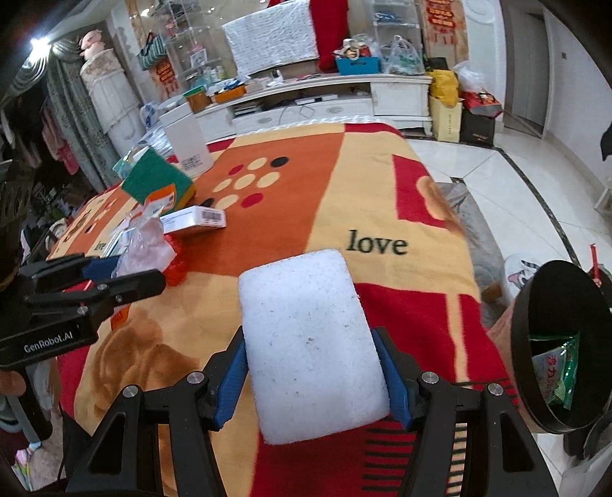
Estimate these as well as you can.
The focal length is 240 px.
how far is the spot at pixel column 360, row 88 from the spot at pixel column 404, row 126 in real life
(A) 437 millimetres
(B) 787 millimetres
A
how far is the spot at pixel column 147, row 185 from the spot at pixel column 287, row 301 in real life
(A) 129 millimetres
(B) 271 millimetres
(C) 187 millimetres
B
how far is the spot at pixel column 403, row 247 from the spot at pixel column 286, row 408 in real life
(A) 245 millimetres
(B) 114 millimetres
(C) 167 millimetres
C
Where along the depth axis is the spot at pixel column 147, row 185, counting from the camera?
(A) 131 millimetres
(B) 39 millimetres
(C) 72 millimetres
(D) 240 millimetres
D
How much distance separates the camera from the spot at pixel column 118, row 299?
(A) 106 millimetres
(B) 286 millimetres
(C) 174 millimetres
(D) 471 millimetres
A
What's the difference between how far the spot at pixel column 360, row 88 is and how far the spot at pixel column 287, row 301 is from the camera?
(A) 688 millimetres
(B) 1234 millimetres
B
What's the depth to the spot at pixel column 286, row 408?
(A) 341 millimetres
(B) 82 millimetres
(C) 167 millimetres
(D) 40 millimetres
B
